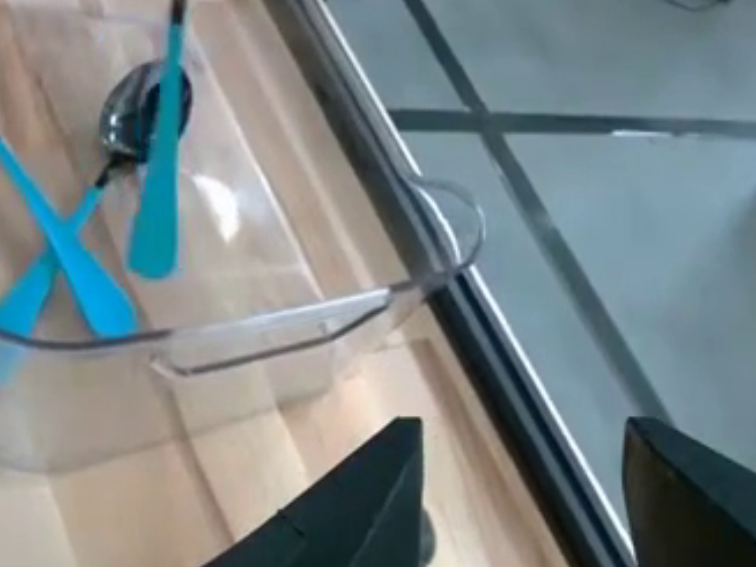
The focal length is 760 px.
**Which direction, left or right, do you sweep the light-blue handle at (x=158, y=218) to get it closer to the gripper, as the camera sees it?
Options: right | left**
right

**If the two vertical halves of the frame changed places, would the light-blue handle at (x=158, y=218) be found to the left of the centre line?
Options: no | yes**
no

